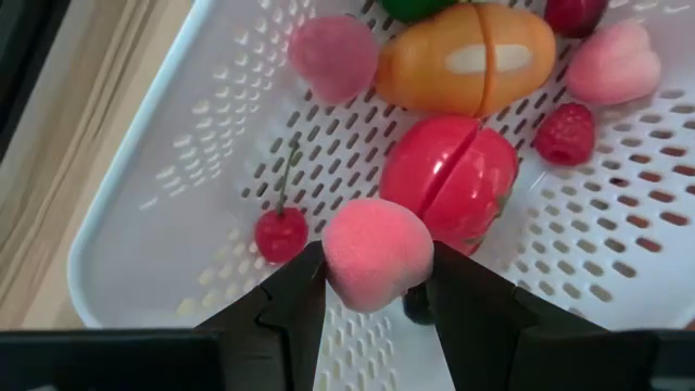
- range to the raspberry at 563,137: 151 millimeters
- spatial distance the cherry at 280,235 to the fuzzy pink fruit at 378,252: 79 millimeters
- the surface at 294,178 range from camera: 168 millimeters
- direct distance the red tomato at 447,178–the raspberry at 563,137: 70 millimeters
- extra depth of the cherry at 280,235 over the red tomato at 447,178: 40 millimeters
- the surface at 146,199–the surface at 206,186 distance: 49 millimeters
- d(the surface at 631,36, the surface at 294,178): 147 millimeters
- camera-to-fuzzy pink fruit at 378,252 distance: 91 millimeters
